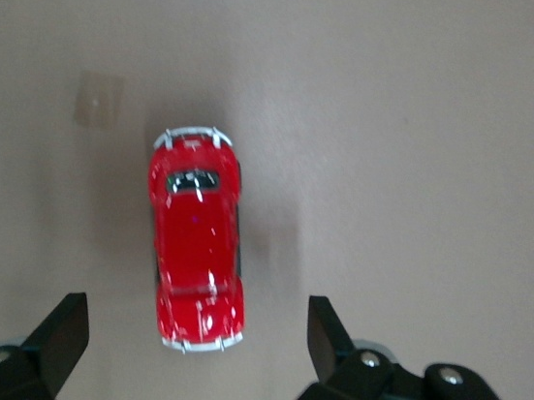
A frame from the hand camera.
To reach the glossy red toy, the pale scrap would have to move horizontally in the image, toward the right.
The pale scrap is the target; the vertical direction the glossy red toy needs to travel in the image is up.
